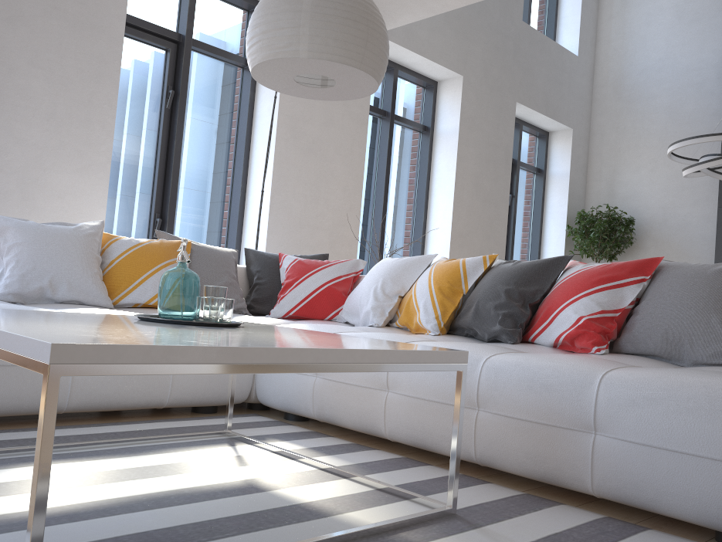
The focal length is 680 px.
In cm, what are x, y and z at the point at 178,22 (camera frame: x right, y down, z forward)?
(-142, -194, 536)

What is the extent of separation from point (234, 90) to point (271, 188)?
37.9 inches

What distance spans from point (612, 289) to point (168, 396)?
185cm

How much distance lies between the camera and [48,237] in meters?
3.19

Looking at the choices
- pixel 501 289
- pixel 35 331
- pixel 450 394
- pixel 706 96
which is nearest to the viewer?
pixel 35 331

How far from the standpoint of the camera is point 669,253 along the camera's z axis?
8130mm

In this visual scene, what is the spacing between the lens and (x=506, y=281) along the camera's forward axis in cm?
300

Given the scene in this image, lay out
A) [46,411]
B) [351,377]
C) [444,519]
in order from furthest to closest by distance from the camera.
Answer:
1. [351,377]
2. [444,519]
3. [46,411]

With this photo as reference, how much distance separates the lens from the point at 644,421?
6.06 feet

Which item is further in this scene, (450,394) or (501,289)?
(501,289)

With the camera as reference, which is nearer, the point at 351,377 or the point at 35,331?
the point at 35,331

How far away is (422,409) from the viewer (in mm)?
2405

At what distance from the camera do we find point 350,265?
4.04m

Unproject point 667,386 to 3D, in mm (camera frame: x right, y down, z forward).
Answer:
(829, 312, 1841)

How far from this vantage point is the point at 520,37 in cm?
784

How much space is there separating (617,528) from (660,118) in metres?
7.65

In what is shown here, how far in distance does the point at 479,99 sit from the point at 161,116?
11.6 feet

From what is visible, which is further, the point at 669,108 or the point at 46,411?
the point at 669,108

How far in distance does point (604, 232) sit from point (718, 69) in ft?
7.41

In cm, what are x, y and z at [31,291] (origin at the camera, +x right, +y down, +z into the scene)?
(-146, 9, 306)

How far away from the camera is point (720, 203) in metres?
7.47

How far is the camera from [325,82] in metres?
3.17

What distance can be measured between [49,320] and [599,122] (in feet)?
27.9
